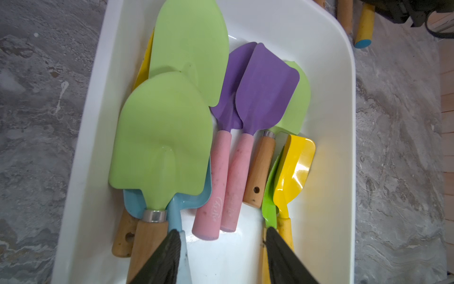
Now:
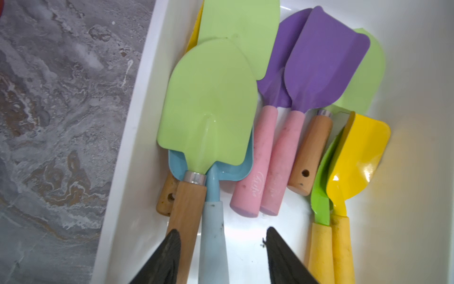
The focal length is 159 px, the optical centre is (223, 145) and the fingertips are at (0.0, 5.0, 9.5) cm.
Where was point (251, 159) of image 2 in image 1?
[210, 185]
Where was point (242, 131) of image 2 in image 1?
[200, 161]
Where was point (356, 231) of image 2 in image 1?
[296, 227]
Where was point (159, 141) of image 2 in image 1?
[112, 183]
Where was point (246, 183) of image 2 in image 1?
[206, 209]
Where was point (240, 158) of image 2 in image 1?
[199, 188]
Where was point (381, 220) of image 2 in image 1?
[312, 217]
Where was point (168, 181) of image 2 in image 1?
[125, 220]
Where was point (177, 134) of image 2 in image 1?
[133, 172]
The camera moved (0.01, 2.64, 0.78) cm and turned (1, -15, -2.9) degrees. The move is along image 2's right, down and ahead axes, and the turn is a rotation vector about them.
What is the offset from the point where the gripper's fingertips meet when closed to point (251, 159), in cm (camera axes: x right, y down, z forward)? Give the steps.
Match in image 1: (210, 185)
Lens distortion: small
Without the rotation = (210, 185) rotated by (-1, 15, 2.9) degrees = (250, 189)
Shift in y = 189 − 159 = 30 px
Pixels from centre = 189 − 145 = 44 px
Depth = (focal length × move down − pixels from centre × move ahead) ÷ shift = (159 × 2.64 − 44 × 0.78) ÷ 30 = (419.76 − 34.32) ÷ 30 = 385.44 ÷ 30 = 12.8 cm
Right of the camera = (x − centre x) × depth ÷ focal length = (251 − 223) × 12.8 ÷ 159 = 2.3 cm
Down from the camera = (y − centre y) × depth ÷ focal length = (159 − 145) × 12.8 ÷ 159 = 1.1 cm
From the fingertips = (right, down, depth) − fingertips = (2.3, 1.1, 12.8) − (0.0, 5.0, 9.5) = (2.3, -3.9, 3.3) cm
Would closing now pinch that exact spot? no
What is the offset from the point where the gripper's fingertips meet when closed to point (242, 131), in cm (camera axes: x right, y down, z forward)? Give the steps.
Match in image 1: (200, 161)
Lens distortion: small
Without the rotation = (200, 161) rotated by (-1, 15, 2.9) degrees = (241, 164)
Shift in y = 164 − 131 = 33 px
Pixels from centre = 164 − 145 = 19 px
Depth = (focal length × move down − pixels from centre × move ahead) ÷ shift = (159 × 2.64 − 19 × 0.78) ÷ 33 = (419.76 − 14.82) ÷ 33 = 404.94 ÷ 33 = 12.3 cm
Right of the camera = (x − centre x) × depth ÷ focal length = (242 − 223) × 12.3 ÷ 159 = 1.5 cm
Down from the camera = (y − centre y) × depth ÷ focal length = (131 − 145) × 12.3 ÷ 159 = -1.1 cm
From the fingertips = (right, down, depth) − fingertips = (1.5, -1.1, 12.3) − (0.0, 5.0, 9.5) = (1.5, -6.1, 2.8) cm
Would closing now pinch that exact spot? no
